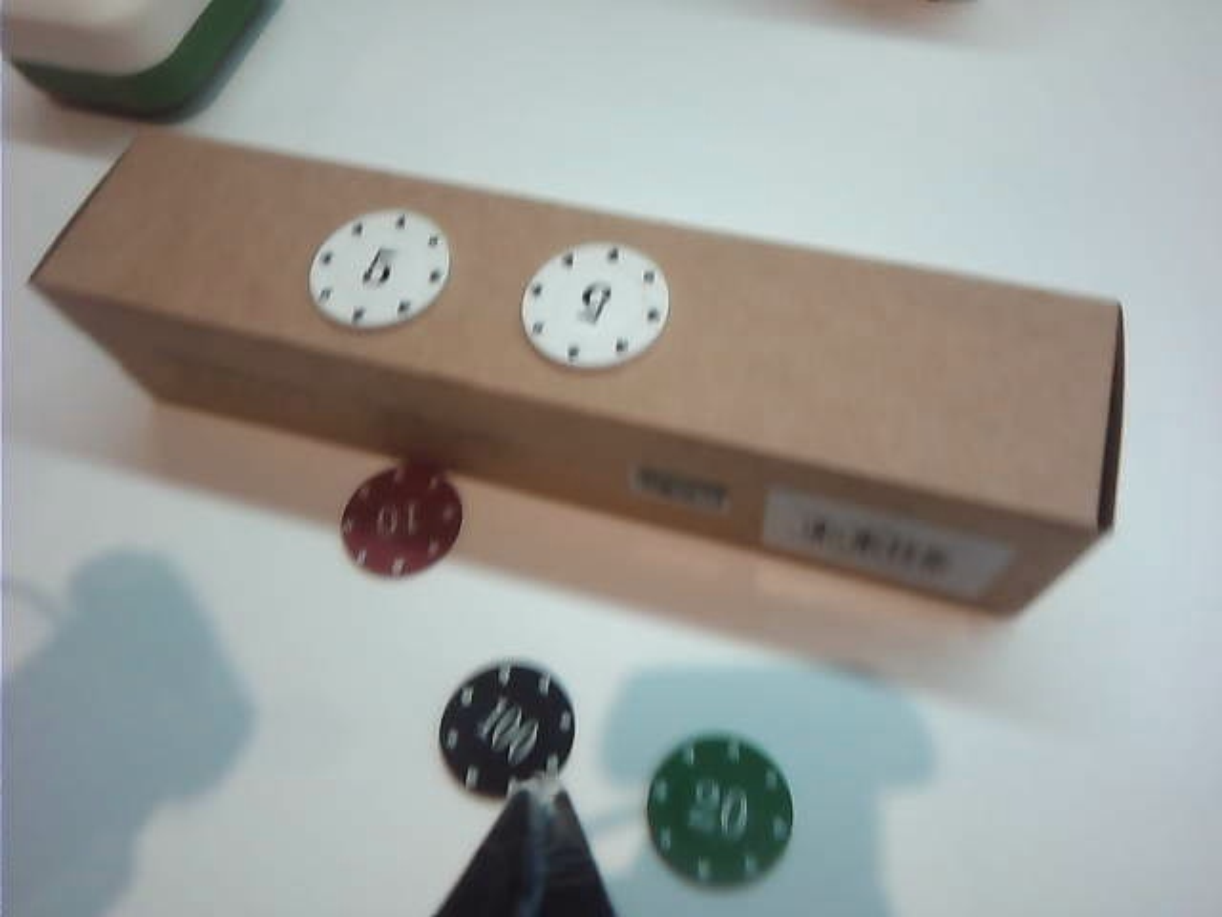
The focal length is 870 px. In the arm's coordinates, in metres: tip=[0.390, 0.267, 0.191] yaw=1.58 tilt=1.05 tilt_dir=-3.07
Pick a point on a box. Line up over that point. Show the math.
Box: pixel (898, 425)
Where the gripper would land: (654, 871)
Error right in the picture ≈ 0.063 m
Error up in the picture ≈ 0.091 m
Picture right, in the arm's axes = (cos(yaw), sin(yaw)) = (cos(1.58), sin(1.58)) = (-0.009, 1.000)
Picture up, in the arm's axes = (-sin(yaw), cos(yaw)) = (-1.000, -0.009)
Move = error right × picture right + error up × picture up = 0.063 × (-0.009, 1.000) + 0.091 × (-1.000, -0.009) = (-0.092, 0.062) m
Goal = tip + move = (0.390, 0.267) + (-0.092, 0.062) = (0.298, 0.329) m
Length of the move = √((-0.092)² + 0.062²) = 0.111 m
Lined up already (within 0.02 m)? 0.111 ≥ 0.02, so no
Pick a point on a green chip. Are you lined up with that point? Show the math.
Green chip: pixel (718, 807)
Where the gripper would land: (654, 871)
Error right in the picture ≈ 0.017 m
Error up in the picture ≈ 0.016 m
Picture right, in the arm's axes = (cos(yaw), sin(yaw)) = (cos(1.58), sin(1.58)) = (-0.009, 1.000)
Picture up, in the arm's axes = (-sin(yaw), cos(yaw)) = (-1.000, -0.009)
Move = error right × picture right + error up × picture up = 0.017 × (-0.009, 1.000) + 0.016 × (-1.000, -0.009) = (-0.016, 0.017) m
Goal = tip + move = (0.390, 0.267) + (-0.016, 0.017) = (0.374, 0.284) m
Length of the move = √((-0.016)² + 0.017²) = 0.023 m
Lined up (within 0.02 m)? 0.023 ≥ 0.02, so no
